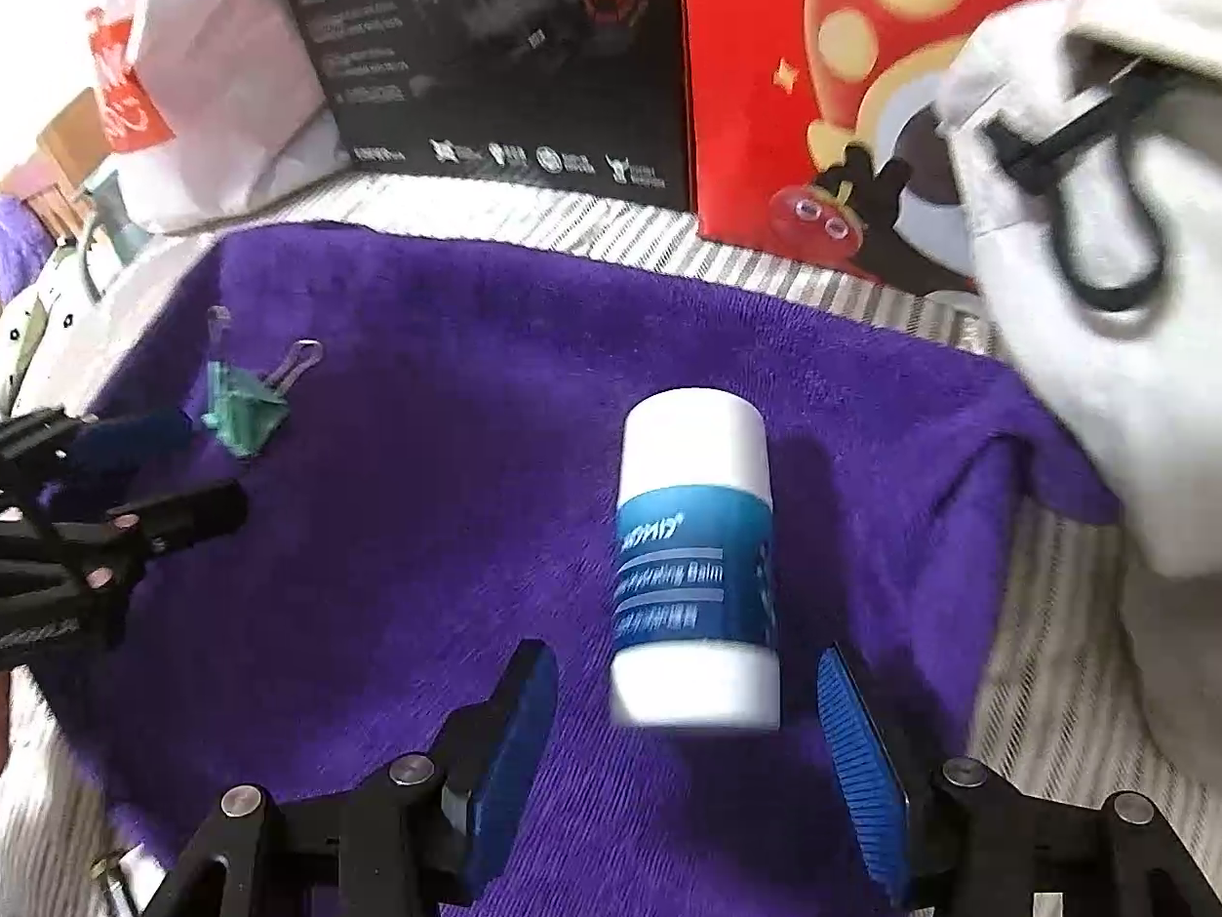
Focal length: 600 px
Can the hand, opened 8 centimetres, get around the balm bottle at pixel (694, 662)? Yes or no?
yes
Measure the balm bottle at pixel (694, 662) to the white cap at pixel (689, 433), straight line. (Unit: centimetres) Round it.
5 centimetres
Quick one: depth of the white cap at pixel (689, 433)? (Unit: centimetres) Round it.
13 centimetres
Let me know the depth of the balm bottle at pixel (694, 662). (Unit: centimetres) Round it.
11 centimetres
